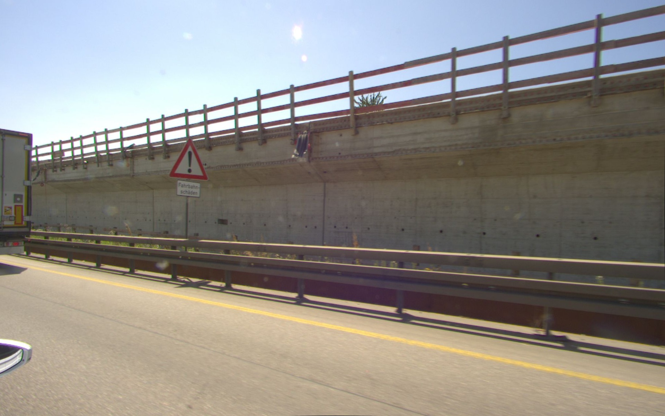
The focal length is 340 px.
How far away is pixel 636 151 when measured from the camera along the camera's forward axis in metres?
6.81

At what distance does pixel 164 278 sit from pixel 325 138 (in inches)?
223

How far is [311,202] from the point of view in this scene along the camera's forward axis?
11730mm

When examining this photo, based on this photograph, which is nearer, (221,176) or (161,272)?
(161,272)

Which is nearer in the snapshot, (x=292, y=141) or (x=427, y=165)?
(x=427, y=165)

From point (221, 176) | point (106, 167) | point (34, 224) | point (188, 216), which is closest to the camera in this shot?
point (34, 224)

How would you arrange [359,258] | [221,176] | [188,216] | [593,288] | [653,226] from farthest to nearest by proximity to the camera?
[188,216]
[221,176]
[653,226]
[593,288]
[359,258]

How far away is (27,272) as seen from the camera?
9306 mm

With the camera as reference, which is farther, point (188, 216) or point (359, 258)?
point (188, 216)

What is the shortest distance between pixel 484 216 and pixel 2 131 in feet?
44.3

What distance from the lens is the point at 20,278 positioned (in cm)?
832

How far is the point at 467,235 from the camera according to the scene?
912 cm

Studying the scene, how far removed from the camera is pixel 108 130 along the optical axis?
1650 cm

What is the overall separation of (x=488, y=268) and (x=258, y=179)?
9.48 m

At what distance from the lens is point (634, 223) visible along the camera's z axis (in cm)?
737

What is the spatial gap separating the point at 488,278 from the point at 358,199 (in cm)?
455

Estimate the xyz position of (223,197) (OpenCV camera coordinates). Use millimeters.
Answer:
(-4530, -659, 14102)

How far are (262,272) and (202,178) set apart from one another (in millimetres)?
3813

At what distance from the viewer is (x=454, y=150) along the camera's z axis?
27.1ft

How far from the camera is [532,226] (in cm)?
835

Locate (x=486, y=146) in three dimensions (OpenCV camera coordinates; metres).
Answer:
(3.56, -1.50, 7.87)

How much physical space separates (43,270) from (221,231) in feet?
19.3

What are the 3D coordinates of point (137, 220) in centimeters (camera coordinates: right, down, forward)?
(-1011, 31, 1762)
